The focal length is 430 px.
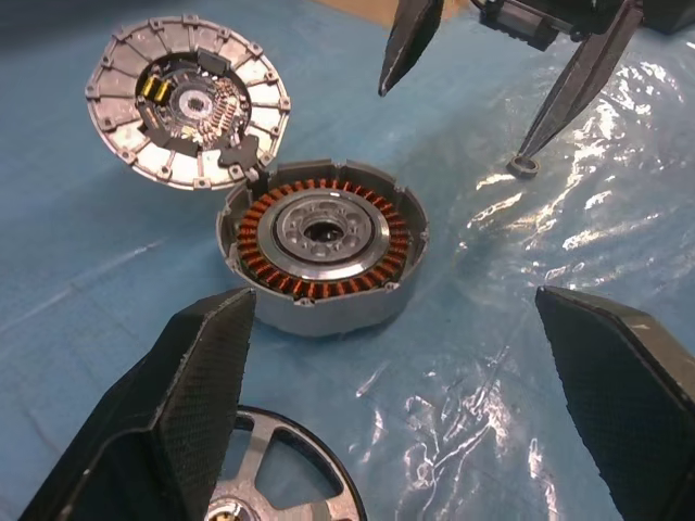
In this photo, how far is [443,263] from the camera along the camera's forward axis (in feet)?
0.741

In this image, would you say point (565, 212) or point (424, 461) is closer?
point (424, 461)

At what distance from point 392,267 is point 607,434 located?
4.67 inches

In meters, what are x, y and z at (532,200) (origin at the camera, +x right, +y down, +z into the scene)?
(0.114, -0.039, 0.266)

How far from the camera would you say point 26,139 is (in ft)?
0.935

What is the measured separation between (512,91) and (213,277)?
0.299 metres

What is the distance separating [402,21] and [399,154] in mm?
98

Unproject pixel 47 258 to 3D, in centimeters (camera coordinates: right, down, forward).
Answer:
(-15.0, -0.2, 21.1)

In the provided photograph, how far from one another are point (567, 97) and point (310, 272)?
0.128 meters

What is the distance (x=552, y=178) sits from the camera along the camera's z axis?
283 mm

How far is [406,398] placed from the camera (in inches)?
6.86

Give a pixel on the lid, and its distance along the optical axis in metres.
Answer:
[187,100], 0.214 metres

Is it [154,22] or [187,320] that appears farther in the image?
[154,22]

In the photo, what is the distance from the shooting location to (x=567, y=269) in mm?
227

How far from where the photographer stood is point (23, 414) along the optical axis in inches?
6.31

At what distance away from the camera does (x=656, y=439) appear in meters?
0.064

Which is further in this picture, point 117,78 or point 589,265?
point 589,265

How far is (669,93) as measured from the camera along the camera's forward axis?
38.1cm
